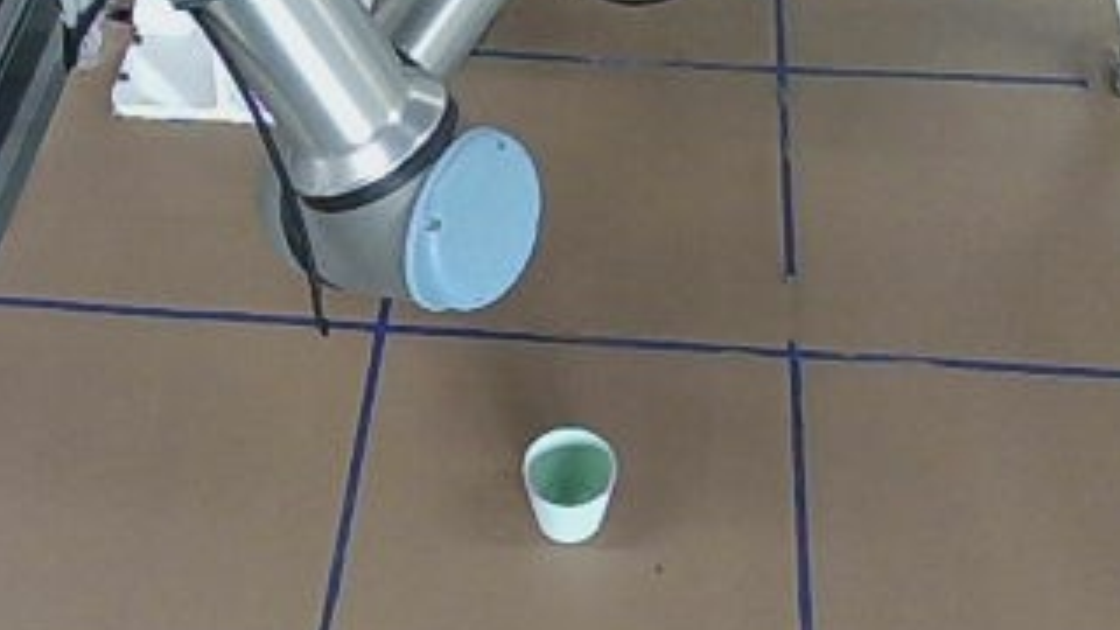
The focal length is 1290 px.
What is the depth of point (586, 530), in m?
1.115
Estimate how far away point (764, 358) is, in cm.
123.5
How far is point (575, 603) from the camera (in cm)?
108.7
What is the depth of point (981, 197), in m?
1.354
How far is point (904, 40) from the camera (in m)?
1.499
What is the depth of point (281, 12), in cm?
73.1
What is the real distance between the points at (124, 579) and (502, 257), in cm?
49.1
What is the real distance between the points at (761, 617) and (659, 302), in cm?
34.0
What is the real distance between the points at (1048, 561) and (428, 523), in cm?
53.5
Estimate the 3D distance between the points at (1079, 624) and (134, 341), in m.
0.891
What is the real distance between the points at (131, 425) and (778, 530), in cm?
59.4
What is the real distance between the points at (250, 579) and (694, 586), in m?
0.378
